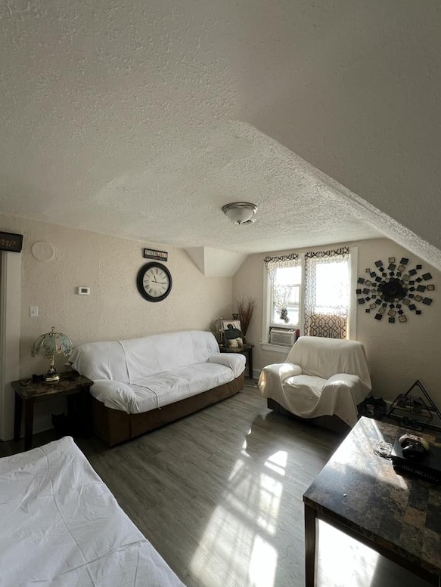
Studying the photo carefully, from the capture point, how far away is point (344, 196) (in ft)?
4.30

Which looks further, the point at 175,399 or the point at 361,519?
the point at 175,399

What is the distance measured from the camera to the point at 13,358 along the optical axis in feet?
8.37

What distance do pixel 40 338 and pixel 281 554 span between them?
102 inches

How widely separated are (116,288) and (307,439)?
2837mm

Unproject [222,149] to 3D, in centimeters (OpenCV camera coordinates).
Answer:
(1, -78, 142)

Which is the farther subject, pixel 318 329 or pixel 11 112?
pixel 318 329

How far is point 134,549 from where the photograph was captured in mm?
890

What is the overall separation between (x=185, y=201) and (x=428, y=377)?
333 centimetres

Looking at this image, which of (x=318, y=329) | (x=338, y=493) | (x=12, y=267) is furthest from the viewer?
(x=318, y=329)

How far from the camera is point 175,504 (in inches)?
69.7

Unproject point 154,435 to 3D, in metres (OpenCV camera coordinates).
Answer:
(-0.68, 1.48, 2.66)

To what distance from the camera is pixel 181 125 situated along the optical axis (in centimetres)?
122

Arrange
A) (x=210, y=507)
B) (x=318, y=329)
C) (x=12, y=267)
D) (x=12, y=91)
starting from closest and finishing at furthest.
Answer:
(x=12, y=91), (x=210, y=507), (x=12, y=267), (x=318, y=329)

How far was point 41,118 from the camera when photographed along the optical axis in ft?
3.88

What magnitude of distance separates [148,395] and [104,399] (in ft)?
1.36

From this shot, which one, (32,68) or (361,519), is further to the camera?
(361,519)

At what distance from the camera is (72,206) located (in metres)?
2.29

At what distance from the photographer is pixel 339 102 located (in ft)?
2.95

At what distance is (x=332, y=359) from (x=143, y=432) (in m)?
2.38

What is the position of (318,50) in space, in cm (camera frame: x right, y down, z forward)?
(30, -75, 82)

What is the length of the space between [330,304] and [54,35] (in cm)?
376

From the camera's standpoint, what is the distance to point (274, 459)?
7.48ft
